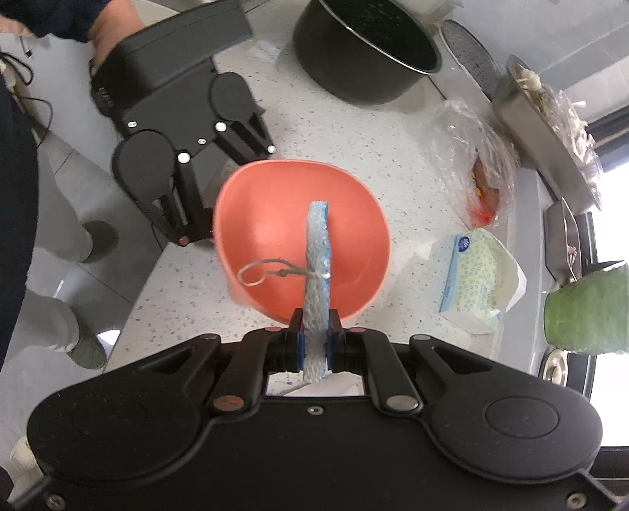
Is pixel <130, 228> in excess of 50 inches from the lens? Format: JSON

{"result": false}

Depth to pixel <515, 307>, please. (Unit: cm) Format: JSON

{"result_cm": 34.1}

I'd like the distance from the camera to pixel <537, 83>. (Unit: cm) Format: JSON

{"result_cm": 36.6}

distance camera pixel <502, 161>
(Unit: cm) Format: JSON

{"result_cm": 39.6}

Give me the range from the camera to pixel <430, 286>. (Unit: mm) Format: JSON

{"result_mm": 357}

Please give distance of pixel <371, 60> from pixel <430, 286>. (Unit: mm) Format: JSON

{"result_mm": 286}

